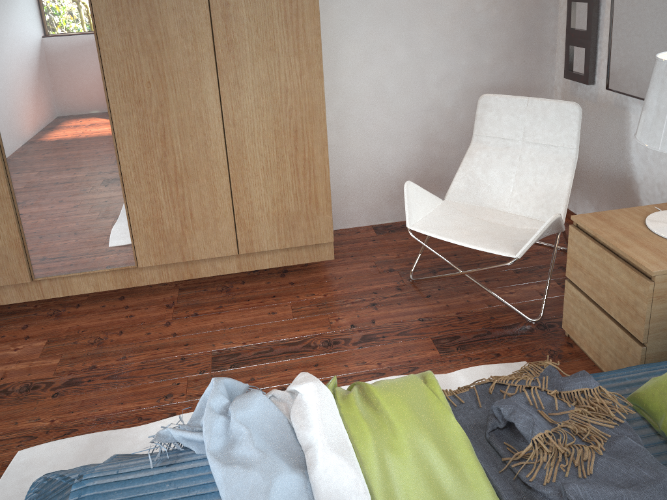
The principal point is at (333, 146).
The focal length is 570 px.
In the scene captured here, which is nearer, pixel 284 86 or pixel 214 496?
pixel 214 496

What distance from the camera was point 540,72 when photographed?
3231mm

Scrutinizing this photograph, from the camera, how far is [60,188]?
92.8 inches

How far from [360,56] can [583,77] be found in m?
1.15

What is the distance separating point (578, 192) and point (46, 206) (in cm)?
267

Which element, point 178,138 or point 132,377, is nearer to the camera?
point 132,377

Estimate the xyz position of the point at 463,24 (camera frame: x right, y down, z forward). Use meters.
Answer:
(0.70, -0.66, 3.07)

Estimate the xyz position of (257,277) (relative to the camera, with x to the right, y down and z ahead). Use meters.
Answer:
(-0.37, 0.65, 2.81)

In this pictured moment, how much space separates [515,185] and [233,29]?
58.8 inches

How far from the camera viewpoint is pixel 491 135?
2.82 m

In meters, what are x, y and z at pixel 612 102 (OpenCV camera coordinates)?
(1.36, -0.22, 2.77)

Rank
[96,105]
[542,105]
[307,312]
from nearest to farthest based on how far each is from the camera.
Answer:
[96,105] → [307,312] → [542,105]

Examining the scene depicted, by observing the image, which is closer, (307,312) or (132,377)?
(132,377)

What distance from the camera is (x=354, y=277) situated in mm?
2763

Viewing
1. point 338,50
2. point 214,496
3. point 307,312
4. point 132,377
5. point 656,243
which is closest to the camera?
point 214,496

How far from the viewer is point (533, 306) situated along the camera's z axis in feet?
8.01

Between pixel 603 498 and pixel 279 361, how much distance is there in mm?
1333

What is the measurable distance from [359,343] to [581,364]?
0.82 m

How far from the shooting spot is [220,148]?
242 centimetres

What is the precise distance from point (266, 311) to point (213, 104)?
0.94 metres

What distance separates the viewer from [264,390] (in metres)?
2.04

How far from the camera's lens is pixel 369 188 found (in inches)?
128

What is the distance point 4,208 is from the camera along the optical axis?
2.33m
